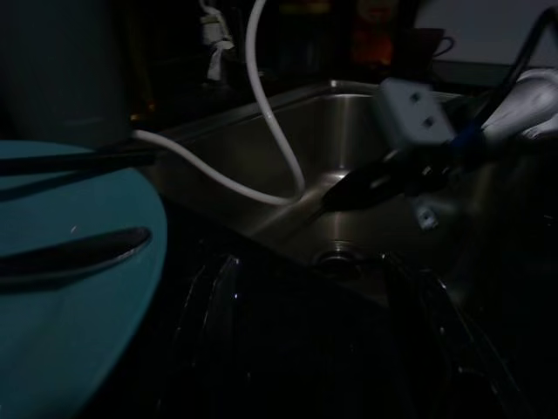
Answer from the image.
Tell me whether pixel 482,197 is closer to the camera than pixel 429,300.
No.
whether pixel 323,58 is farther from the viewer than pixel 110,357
Yes.
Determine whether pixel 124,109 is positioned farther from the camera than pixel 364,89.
No.
